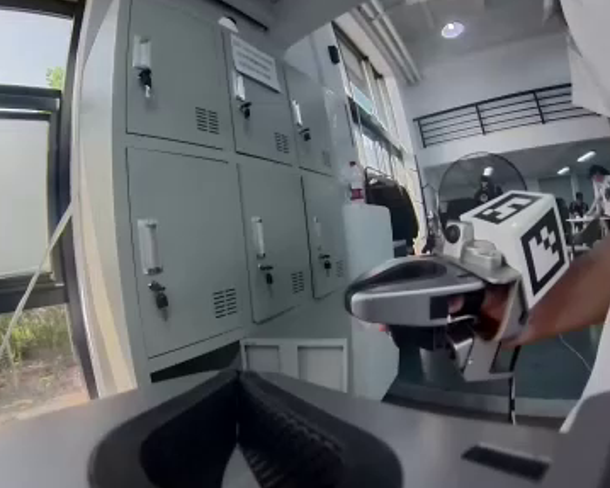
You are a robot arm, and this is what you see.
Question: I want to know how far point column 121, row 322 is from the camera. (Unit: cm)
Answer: Around 38.6 centimeters

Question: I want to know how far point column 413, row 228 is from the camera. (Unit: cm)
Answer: Around 288.3 centimeters

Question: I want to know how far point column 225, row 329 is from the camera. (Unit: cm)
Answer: Around 56.2 centimeters

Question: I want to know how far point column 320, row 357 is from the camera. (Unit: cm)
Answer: Around 58.5 centimeters

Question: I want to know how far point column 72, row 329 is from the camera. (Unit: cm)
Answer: Around 72.6 centimeters

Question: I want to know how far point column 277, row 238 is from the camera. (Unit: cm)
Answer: Around 73.9 centimeters

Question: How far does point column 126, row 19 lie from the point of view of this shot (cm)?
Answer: Around 38.3 centimeters

